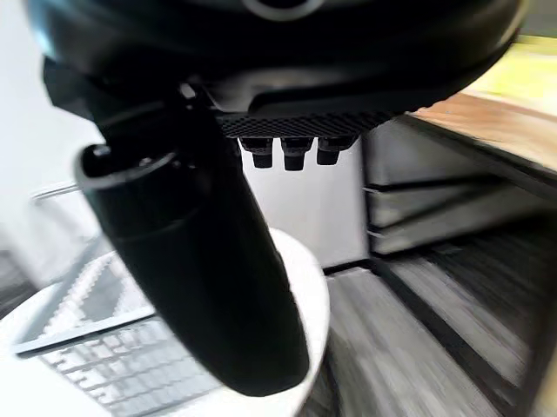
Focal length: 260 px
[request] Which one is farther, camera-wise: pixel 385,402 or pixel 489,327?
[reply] Pixel 489,327, by depth.
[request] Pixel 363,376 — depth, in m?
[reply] It's 0.77 m away.
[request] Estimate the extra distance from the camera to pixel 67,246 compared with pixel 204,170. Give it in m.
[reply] It's 0.80 m farther away.
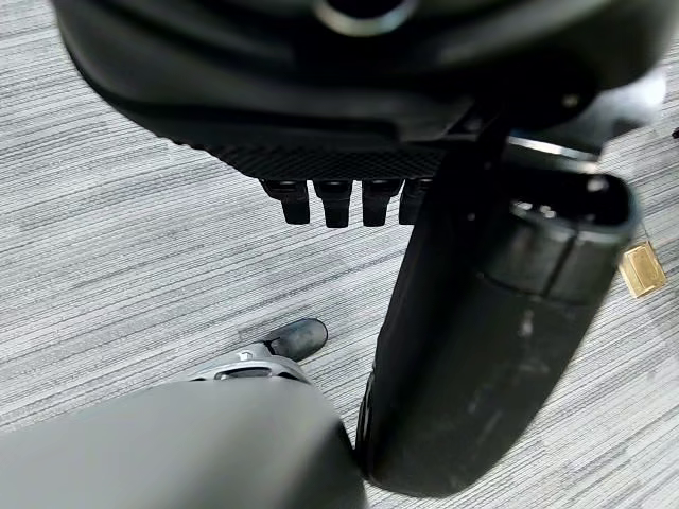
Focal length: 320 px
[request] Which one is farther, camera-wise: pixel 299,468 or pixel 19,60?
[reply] Pixel 19,60, by depth.
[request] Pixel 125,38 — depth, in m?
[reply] It's 0.04 m away.
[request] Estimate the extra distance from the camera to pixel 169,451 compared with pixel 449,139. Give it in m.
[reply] It's 0.03 m farther away.
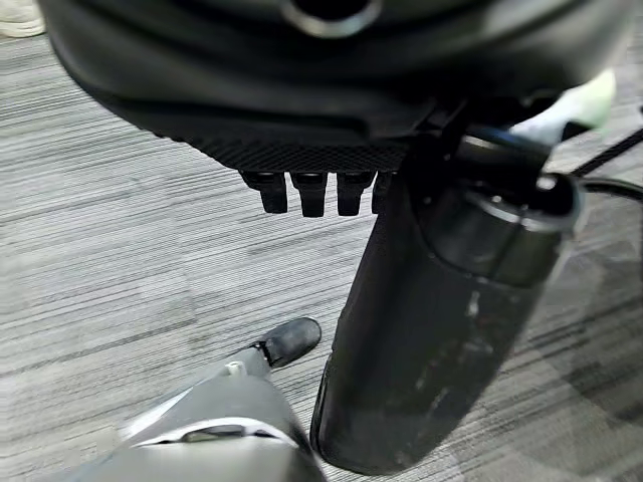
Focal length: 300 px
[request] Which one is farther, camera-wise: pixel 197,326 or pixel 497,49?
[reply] Pixel 197,326, by depth.
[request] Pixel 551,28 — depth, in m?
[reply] It's 0.04 m away.
